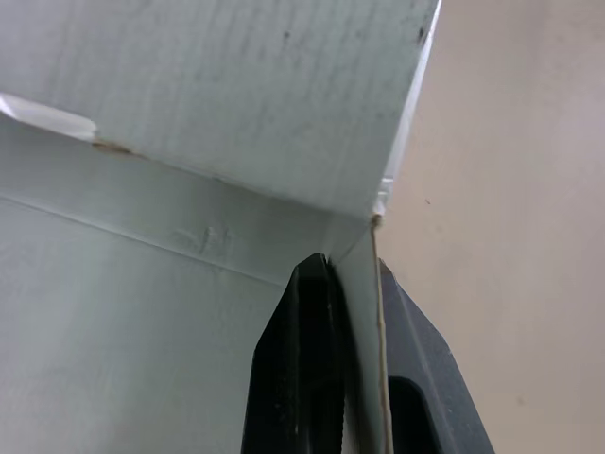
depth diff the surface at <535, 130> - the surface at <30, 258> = 25 mm
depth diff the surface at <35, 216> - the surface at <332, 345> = 56 mm
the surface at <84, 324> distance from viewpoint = 114 mm
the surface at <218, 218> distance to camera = 115 mm
